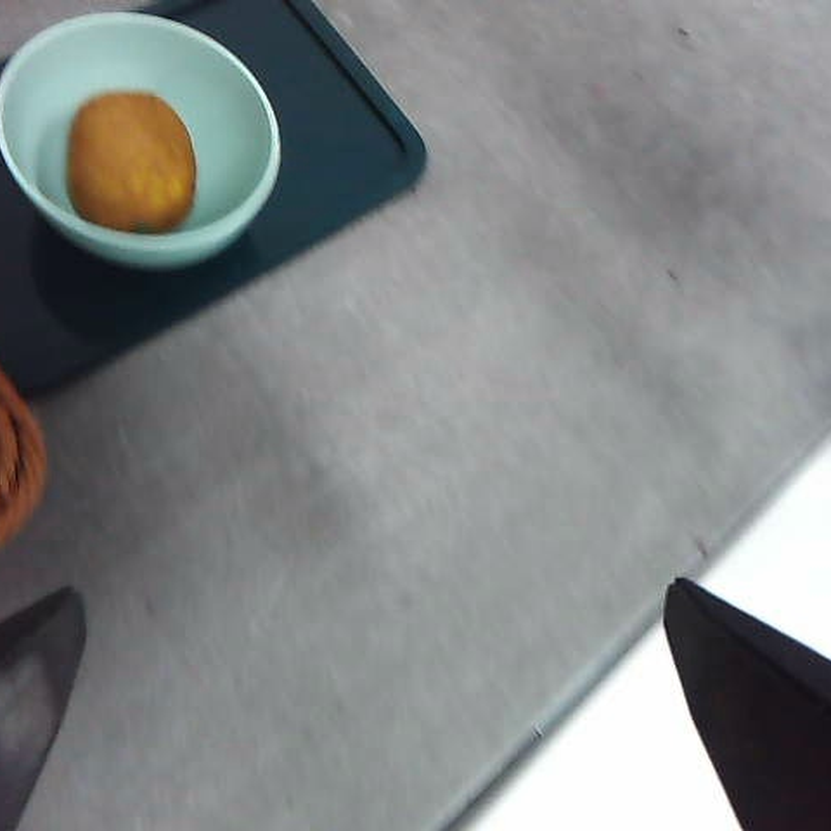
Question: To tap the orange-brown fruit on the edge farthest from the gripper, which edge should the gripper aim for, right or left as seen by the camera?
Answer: left

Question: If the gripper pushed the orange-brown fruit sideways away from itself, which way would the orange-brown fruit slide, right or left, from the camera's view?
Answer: left

